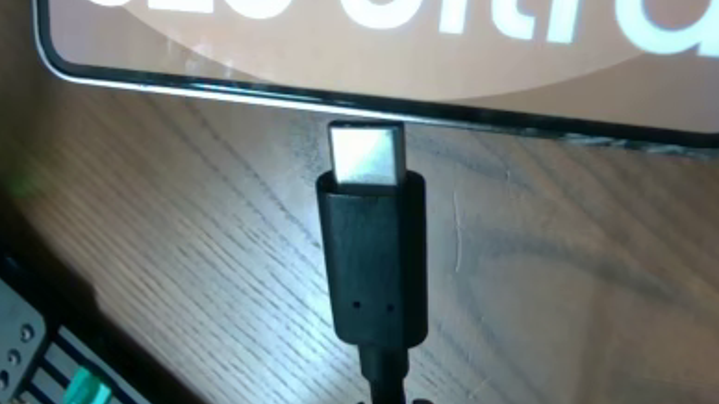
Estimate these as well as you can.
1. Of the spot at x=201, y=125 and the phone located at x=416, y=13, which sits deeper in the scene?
The spot at x=201, y=125
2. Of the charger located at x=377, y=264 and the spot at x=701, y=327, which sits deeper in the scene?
The spot at x=701, y=327
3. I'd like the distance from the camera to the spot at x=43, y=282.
About 34.3 centimetres
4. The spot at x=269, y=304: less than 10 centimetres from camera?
No
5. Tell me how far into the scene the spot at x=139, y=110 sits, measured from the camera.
About 30.8 centimetres
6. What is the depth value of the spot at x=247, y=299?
About 30.6 centimetres
